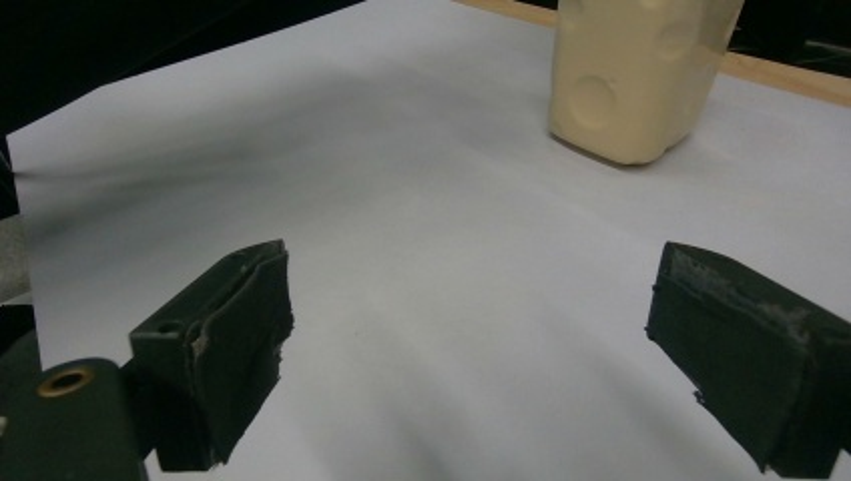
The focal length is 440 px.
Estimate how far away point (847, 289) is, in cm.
20.3
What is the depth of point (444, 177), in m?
0.30
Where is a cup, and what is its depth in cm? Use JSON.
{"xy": [637, 77], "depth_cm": 23.7}
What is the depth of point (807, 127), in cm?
29.7
